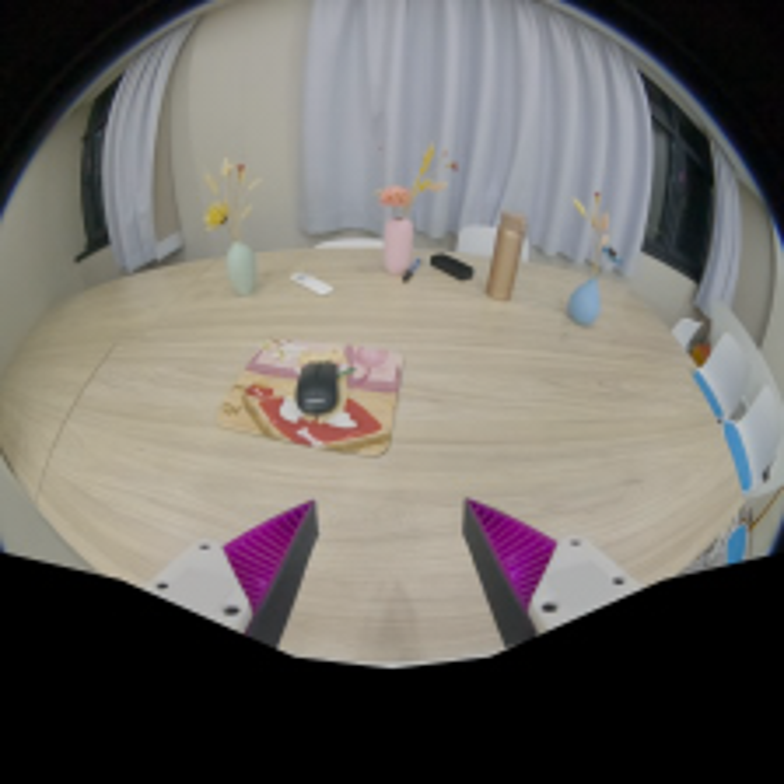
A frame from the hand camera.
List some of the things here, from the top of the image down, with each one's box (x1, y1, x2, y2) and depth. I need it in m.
1. artificial flower: [203, 203, 228, 231]; 0.489 m
2. brown cylindrical bottle: [486, 214, 525, 301]; 0.573 m
3. pink vase: [385, 217, 413, 276]; 0.653 m
4. white chair: [455, 224, 528, 262]; 1.171 m
5. green vase: [228, 242, 256, 298]; 0.579 m
6. white remote control: [290, 273, 332, 294]; 0.683 m
7. blue vase: [567, 276, 602, 326]; 0.592 m
8. colorful mouse pad: [217, 340, 402, 455]; 0.423 m
9. black computer mouse: [294, 360, 340, 416]; 0.397 m

